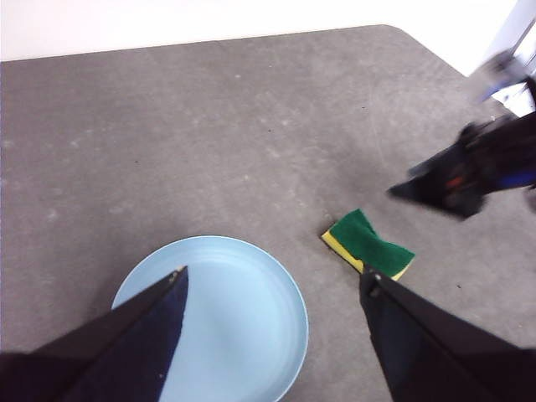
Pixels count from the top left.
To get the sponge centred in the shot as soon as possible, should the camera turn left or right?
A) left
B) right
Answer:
B
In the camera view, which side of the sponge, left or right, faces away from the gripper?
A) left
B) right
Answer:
B
